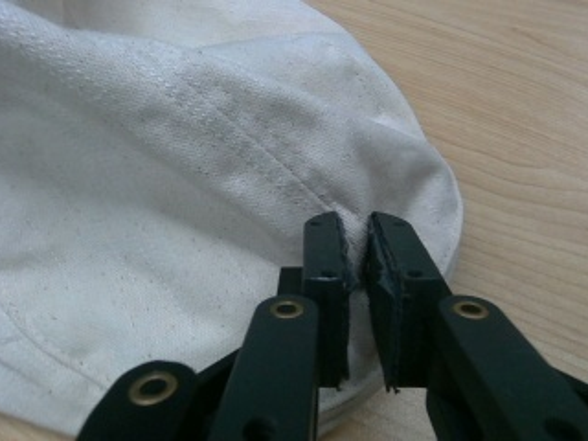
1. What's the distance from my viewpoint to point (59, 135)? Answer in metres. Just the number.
0.144
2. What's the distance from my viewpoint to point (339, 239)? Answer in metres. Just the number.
0.093
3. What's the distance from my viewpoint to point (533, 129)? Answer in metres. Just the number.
0.174
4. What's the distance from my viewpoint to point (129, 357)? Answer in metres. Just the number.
0.120
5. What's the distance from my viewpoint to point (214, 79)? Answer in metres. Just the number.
0.110
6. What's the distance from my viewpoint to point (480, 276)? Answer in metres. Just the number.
0.139
